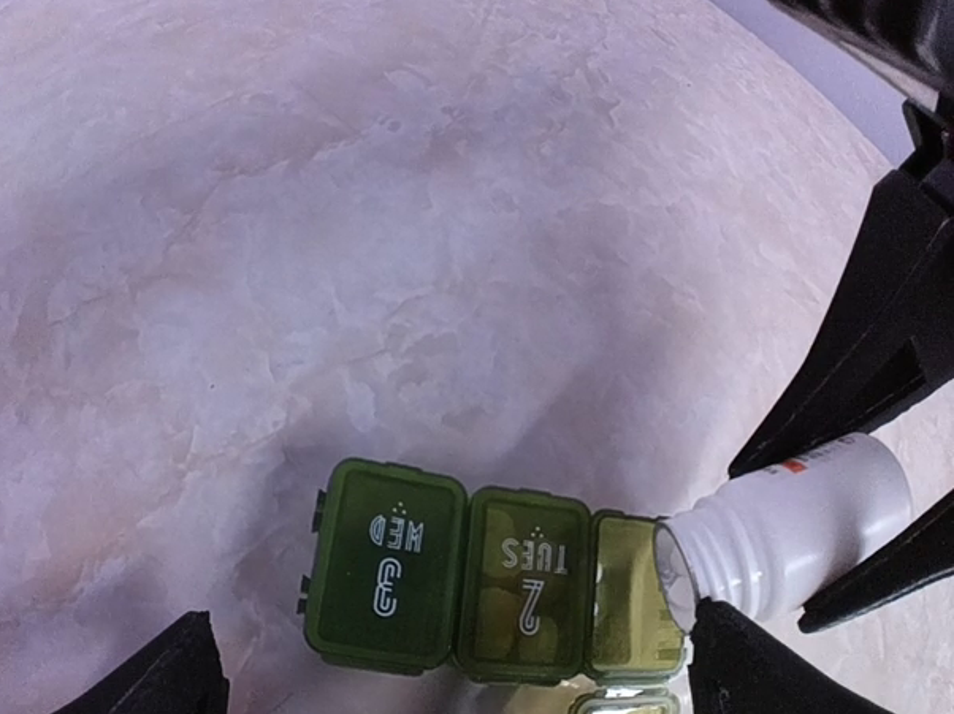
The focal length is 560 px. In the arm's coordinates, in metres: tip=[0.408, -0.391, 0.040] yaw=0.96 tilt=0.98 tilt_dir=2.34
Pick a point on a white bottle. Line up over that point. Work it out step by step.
White bottle: pixel (793, 524)
Where the gripper would land: (449, 644)
Gap right in the picture ≈ 0.059 m
Gap up in the picture ≈ 0.015 m
Picture right, in the arm's axes = (cos(yaw), sin(yaw)) = (cos(0.96), sin(0.96)) = (0.574, 0.819)
Picture up, in the arm's axes = (-sin(yaw), cos(yaw)) = (-0.819, 0.574)
Move = gap right · picture right + gap up · picture up = 0.059 · (0.574, 0.819) + 0.015 · (-0.819, 0.574) = (0.022, 0.057) m
Goal = tip + move = (0.408, -0.391) + (0.022, 0.057) = (0.430, -0.334) m
Distance to move = √(0.022² + 0.057²) = 0.061 m
Already lined up (within 0.02 m)? 0.061 ≥ 0.02, so no
